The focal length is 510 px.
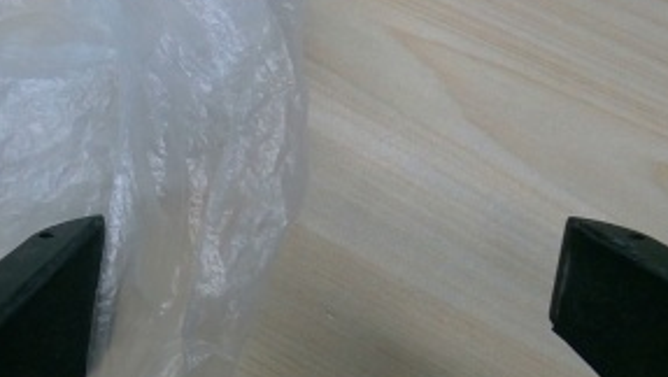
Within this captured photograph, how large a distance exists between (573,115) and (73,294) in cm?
14.8

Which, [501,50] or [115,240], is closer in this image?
[115,240]

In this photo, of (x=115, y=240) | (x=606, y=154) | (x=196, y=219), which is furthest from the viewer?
(x=606, y=154)

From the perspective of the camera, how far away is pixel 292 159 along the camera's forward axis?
0.148 meters

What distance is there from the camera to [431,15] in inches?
6.66

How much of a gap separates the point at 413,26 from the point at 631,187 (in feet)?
0.269

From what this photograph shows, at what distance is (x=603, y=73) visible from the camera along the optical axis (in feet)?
0.550

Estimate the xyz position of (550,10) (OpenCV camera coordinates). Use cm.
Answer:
(7.0, -5.8, 17.3)

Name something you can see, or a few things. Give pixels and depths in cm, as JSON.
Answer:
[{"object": "bag", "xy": [145, 138], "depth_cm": 12.6}]

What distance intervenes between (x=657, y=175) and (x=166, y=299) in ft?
0.478

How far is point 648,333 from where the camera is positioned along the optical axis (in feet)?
0.257

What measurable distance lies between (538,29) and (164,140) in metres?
0.123

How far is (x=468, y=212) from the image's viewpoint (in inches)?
5.98

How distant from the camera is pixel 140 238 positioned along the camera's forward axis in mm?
113

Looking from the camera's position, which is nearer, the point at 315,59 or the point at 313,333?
the point at 313,333

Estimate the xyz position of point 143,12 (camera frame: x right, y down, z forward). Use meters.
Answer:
(-0.057, -0.053, 0.148)

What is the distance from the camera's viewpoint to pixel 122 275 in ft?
0.340

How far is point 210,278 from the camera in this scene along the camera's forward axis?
0.127 meters
